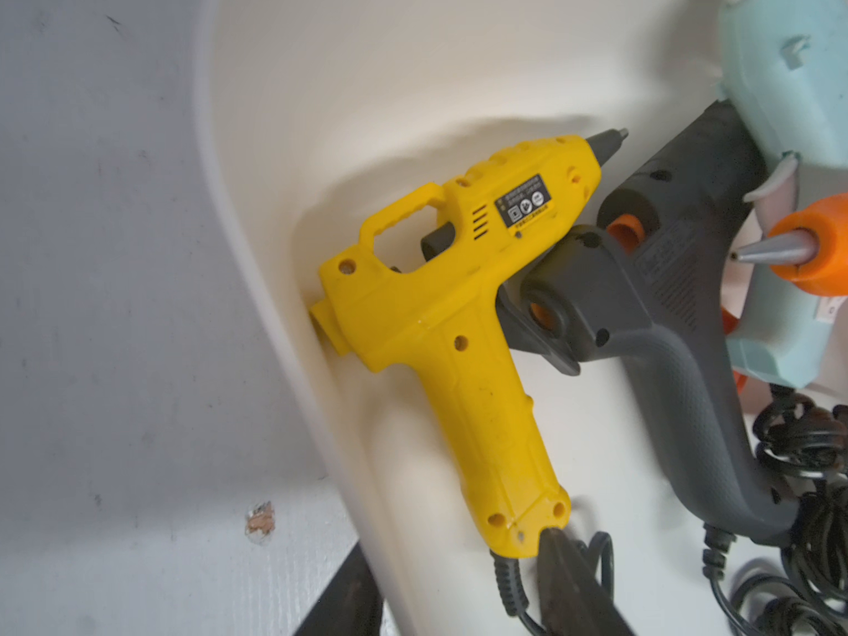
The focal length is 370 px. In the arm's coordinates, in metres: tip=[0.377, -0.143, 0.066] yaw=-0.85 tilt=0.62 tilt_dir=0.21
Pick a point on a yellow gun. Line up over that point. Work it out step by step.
Yellow gun: pixel (456, 327)
Going straight down, the gripper lands at: (387, 467)
Error right in the image: about 0.011 m
Error up in the image: about 0.046 m
Image right, in the arm's axes = (cos(yaw), sin(yaw)) = (cos(-0.85), sin(-0.85)) = (0.660, -0.751)
Image up, in the arm's axes = (-sin(yaw), cos(yaw)) = (0.751, 0.660)
Move = error right * image right + error up * image up = 0.011 * (0.660, -0.751) + 0.046 * (0.751, 0.660) = (0.042, 0.022) m
New position = tip + move = (0.377, -0.143) + (0.042, 0.022) = (0.419, -0.121) m
Distance to move = sqrt(0.042^2 + 0.022^2) = 0.047 m
Lined up already (within 0.02 m)? 0.047 >= 0.02, so no
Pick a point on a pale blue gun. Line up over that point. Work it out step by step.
Pale blue gun: pixel (813, 98)
Going straight down, the gripper lands at: (387, 467)
Error right in the image: about 0.127 m
Error up in the image: about 0.116 m
Image right, in the arm's axes = (cos(yaw), sin(yaw)) = (cos(-0.85), sin(-0.85)) = (0.660, -0.751)
Image up, in the arm's axes = (-sin(yaw), cos(yaw)) = (0.751, 0.660)
Move = error right * image right + error up * image up = 0.127 * (0.660, -0.751) + 0.116 * (0.751, 0.660) = (0.171, -0.019) m
New position = tip + move = (0.377, -0.143) + (0.171, -0.019) = (0.548, -0.162) m
Distance to move = sqrt(0.171^2 + (-0.019)^2) = 0.172 m
Lined up already (within 0.02 m)? 0.172 >= 0.02, so no
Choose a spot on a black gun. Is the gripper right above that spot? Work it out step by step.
Black gun: pixel (687, 317)
Going straight down, the gripper lands at: (387, 467)
Error right in the image: about 0.100 m
Error up in the image: about 0.050 m
Image right, in the arm's axes = (cos(yaw), sin(yaw)) = (cos(-0.85), sin(-0.85)) = (0.660, -0.751)
Image up, in the arm's axes = (-sin(yaw), cos(yaw)) = (0.751, 0.660)
Move = error right * image right + error up * image up = 0.100 * (0.660, -0.751) + 0.050 * (0.751, 0.660) = (0.104, -0.042) m
New position = tip + move = (0.377, -0.143) + (0.104, -0.042) = (0.481, -0.185) m
Distance to move = sqrt(0.104^2 + (-0.042)^2) = 0.112 m
Lined up (within 0.02 m)? 0.112 >= 0.02, so no
